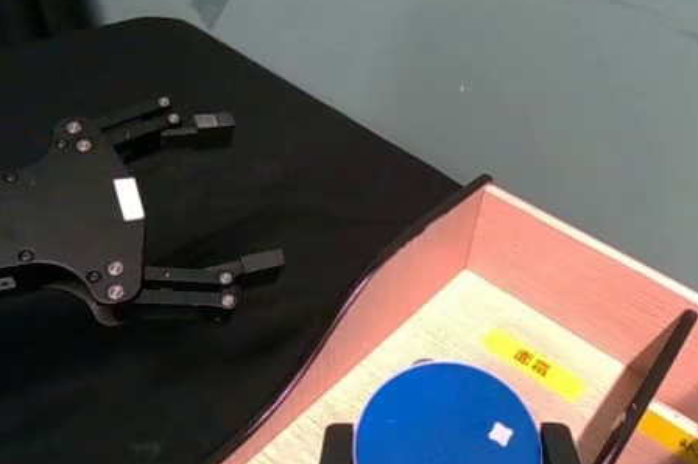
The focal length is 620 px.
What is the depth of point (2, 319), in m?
0.364
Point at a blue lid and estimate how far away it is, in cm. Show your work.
Position in the image: (447, 460)
Edges: (354, 454), (539, 454)
Size in the image = 539 − 354 = 185 px
True size ≈ 4.6 cm
Distance from the camera = focal length × true size / size in the image = 620 × 4.6 / 185 = 15.4 cm
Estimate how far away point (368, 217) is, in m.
0.480
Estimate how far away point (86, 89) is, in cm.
56.3
